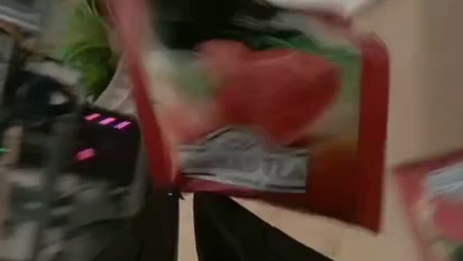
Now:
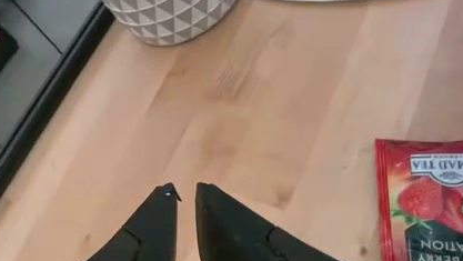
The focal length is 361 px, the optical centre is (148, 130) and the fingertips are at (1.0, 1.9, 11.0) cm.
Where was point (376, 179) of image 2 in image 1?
[408, 206]
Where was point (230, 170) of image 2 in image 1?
[280, 219]
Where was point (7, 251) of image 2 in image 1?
out of view
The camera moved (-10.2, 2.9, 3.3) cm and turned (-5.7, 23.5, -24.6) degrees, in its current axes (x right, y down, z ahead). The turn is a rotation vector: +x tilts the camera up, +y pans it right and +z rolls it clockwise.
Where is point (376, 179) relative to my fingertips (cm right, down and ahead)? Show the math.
Same point in image 1: (408, 206)
Lens distortion: small
Without the rotation = (408, 206) rotated by (5.7, -23.5, 24.6) degrees = (191, 216)
Shift in x = 191 − 376 = -185 px
Pixels from centre = 191 − 148 = 43 px
Depth = (focal length × move right − pixels from centre × move ahead) / shift = (361 × (-10.2) − 43 × 3.3) / (-185) = (-3682.2 − 141.9) / (-185) = -3824.1 / (-185) = 20.7 cm
Right of the camera ≈ 13.3 cm
Down from the camera ≈ 2.8 cm
Offset = (right, down, depth) − fingertips = (13.3, 2.8, 20.7) − (1.0, 1.9, 11.0) = (12.3, 0.9, 9.7) cm
Between the fingers? no
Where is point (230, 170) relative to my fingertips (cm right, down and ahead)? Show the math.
Same point in image 1: (280, 219)
Lens distortion: small
Without the rotation = (280, 219) rotated by (5.7, -23.5, 24.6) degrees = (92, 193)
Shift in x = 92 − 230 = -138 px
Pixels from centre = 92 − 148 = -56 px
Depth = (focal length × move right − pixels from centre × move ahead) / shift = (361 × (-10.2) − (-56) × 3.3) / (-138) = (-3682.2 − (-184.8)) / (-138) = -3497.4 / (-138) = 25.3 cm
Right of the camera = (x − centre x) × depth / focal length = (230 − 148) × 25.3 / 361 = 5.7 cm
Down from the camera = (y − centre y) × depth / focal length = (170 − 130) × 25.3 / 361 = 2.8 cm
Offset = (right, down, depth) − fingertips = (5.7, 2.8, 25.3) − (1.0, 1.9, 11.0) = (4.7, 0.9, 14.3) cm
Between the fingers? no
